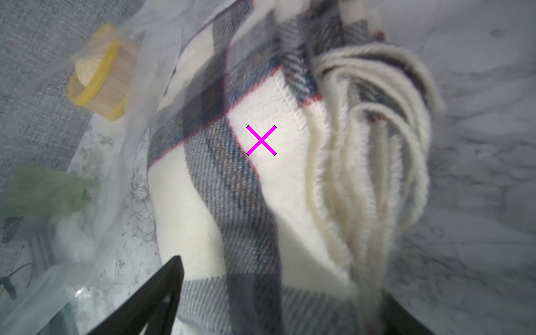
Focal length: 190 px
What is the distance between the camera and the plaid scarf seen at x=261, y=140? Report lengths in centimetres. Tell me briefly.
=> It's roughly 9.6 cm from the lens.
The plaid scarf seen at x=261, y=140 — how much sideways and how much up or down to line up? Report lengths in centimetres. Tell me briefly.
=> Adjust 0.2 cm left and 5.6 cm up.
